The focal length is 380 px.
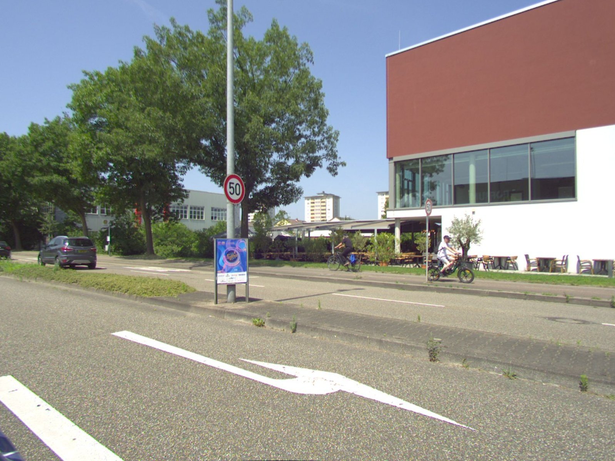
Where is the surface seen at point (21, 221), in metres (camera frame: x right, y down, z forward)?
(-41.92, -1.26, 53.78)

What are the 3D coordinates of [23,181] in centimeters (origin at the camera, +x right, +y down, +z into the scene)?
(-2685, -448, 3467)

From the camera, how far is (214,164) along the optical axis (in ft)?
78.2

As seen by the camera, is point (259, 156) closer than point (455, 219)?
No

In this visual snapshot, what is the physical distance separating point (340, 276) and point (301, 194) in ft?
34.8

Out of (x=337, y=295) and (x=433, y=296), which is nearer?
(x=337, y=295)

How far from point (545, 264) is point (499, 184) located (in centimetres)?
960

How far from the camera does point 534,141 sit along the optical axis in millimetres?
21789

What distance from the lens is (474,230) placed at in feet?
64.5

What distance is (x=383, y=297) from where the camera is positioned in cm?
1089

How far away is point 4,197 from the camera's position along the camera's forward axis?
49001mm

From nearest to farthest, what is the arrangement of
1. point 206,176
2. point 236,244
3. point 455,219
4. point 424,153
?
point 455,219 → point 424,153 → point 206,176 → point 236,244

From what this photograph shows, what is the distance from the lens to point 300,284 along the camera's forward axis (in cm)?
1509

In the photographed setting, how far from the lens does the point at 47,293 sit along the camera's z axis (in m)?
9.95

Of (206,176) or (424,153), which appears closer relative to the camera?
(424,153)

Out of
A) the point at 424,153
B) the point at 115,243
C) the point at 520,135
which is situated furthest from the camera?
the point at 115,243

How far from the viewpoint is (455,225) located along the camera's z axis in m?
20.4

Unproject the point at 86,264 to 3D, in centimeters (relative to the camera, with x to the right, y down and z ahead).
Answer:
(-1021, 155, 1711)

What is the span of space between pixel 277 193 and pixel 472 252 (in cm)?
1222

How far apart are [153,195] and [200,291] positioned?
22118 millimetres

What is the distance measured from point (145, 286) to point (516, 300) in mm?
9953

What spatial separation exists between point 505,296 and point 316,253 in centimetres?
1529

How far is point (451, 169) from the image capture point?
24.3 metres
